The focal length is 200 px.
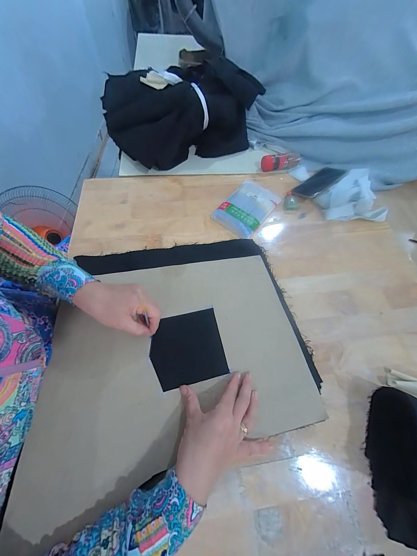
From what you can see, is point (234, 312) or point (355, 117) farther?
point (355, 117)

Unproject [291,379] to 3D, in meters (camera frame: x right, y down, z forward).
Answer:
(0.133, 0.163, 0.324)

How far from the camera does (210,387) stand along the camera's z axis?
0.324 meters

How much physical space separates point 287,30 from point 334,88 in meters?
0.228

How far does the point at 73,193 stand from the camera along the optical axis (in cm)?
135.9

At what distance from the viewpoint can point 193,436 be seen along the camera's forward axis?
0.823 feet

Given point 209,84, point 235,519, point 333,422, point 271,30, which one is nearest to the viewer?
point 235,519

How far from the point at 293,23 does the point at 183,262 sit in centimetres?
76.3

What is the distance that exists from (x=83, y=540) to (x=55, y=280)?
0.302 meters

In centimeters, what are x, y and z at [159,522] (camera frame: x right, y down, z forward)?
(-5.0, 24.9, 20.6)

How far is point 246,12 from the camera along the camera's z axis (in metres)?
0.617

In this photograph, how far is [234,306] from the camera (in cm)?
38.5

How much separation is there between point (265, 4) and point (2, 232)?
3.042 feet

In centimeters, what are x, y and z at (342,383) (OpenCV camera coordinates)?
(23.7, 18.6, 35.9)

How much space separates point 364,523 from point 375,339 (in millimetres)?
272

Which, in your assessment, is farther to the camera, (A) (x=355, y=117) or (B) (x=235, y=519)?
(A) (x=355, y=117)

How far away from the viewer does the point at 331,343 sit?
1.279 ft

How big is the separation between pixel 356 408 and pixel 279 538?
0.211 m

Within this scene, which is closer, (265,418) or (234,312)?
(265,418)

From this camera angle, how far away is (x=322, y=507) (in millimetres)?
281

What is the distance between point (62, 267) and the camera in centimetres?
30.0

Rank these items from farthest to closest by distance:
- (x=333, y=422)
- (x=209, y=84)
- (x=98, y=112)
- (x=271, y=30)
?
1. (x=98, y=112)
2. (x=271, y=30)
3. (x=209, y=84)
4. (x=333, y=422)

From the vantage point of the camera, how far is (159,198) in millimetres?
529
